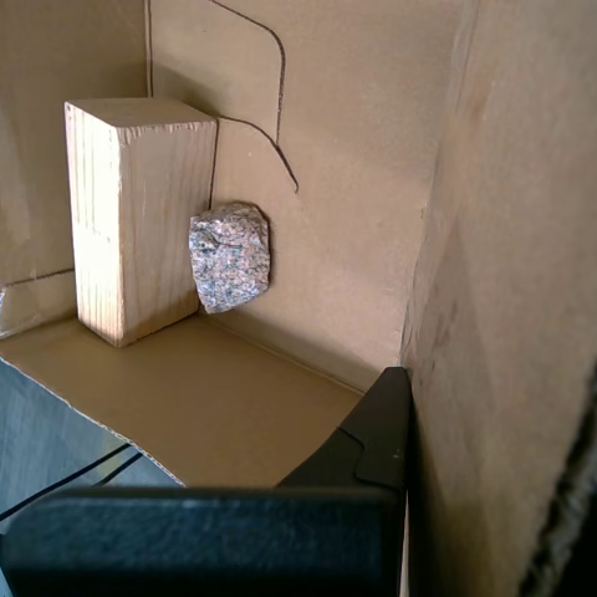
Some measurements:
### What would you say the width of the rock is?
0.039 metres

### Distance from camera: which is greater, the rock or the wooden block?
the rock

